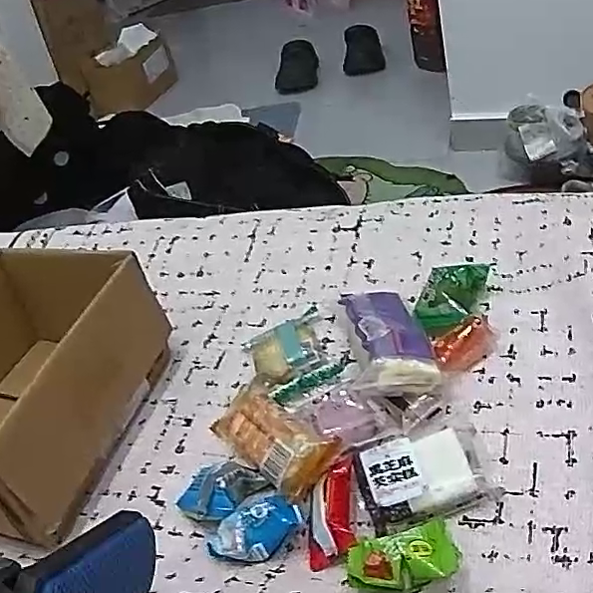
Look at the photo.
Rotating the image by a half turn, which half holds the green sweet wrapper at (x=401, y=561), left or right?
left

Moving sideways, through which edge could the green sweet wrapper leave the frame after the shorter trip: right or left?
right

